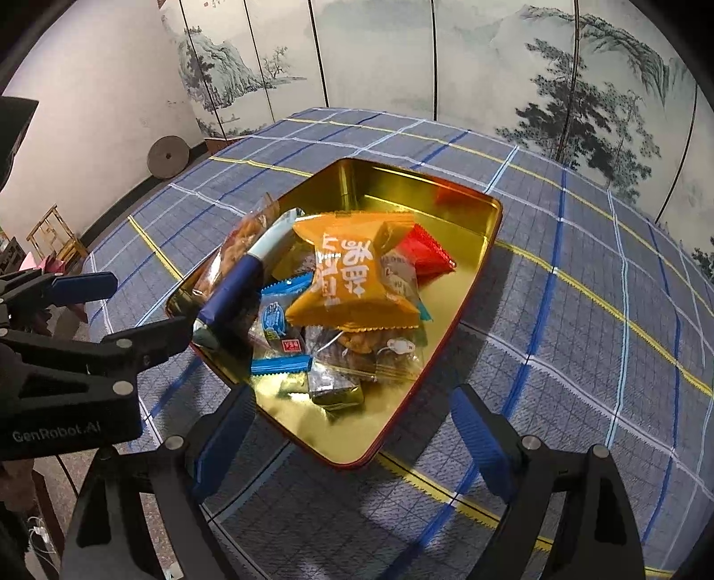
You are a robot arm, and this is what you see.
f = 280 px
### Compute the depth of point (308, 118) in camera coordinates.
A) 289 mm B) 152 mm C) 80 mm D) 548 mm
D

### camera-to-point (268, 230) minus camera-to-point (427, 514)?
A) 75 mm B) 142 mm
A

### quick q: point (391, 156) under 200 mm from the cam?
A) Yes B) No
B

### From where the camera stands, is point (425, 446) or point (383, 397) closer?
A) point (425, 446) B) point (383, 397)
A

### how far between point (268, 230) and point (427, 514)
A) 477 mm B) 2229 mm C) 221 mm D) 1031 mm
C

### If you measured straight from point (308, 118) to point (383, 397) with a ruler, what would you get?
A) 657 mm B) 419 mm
A

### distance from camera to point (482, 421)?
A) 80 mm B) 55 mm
A

